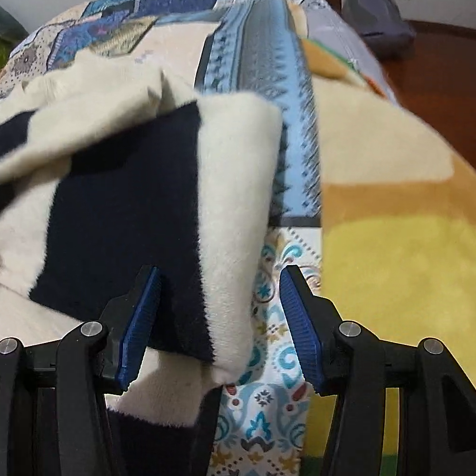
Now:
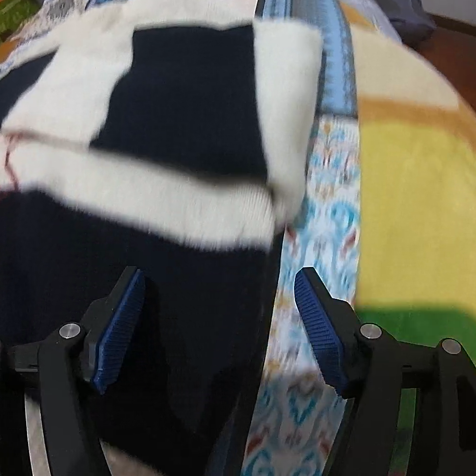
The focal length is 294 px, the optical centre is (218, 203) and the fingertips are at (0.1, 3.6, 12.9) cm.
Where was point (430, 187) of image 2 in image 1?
[409, 303]
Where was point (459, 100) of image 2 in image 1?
[453, 158]
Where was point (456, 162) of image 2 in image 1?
[448, 254]
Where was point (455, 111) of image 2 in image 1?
[448, 179]
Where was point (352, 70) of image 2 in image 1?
[314, 148]
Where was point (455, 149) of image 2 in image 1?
[447, 235]
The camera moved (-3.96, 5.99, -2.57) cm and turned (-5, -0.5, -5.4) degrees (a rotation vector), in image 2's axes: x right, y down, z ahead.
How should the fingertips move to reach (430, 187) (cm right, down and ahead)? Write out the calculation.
Same point in image 1: (409, 303)
Lens distortion: too large to triangulate
Depth ~ 14.9 cm
Right of the camera ~ 13.3 cm
Down from the camera ~ -1.0 cm
Offset = (right, down, depth) - fingertips = (13.3, -1.0, 14.9) - (0.1, 3.6, 12.9) = (13.2, -4.6, 2.0) cm
Between the fingers? no
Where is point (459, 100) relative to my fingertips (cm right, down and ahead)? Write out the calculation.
Same point in image 1: (453, 158)
Lens distortion: too large to triangulate
Depth ~ 18.0 cm
Right of the camera ~ 21.2 cm
Down from the camera ~ -9.0 cm
Offset = (right, down, depth) - fingertips = (21.2, -9.0, 18.0) - (0.1, 3.6, 12.9) = (21.1, -12.6, 5.1) cm
Between the fingers? no
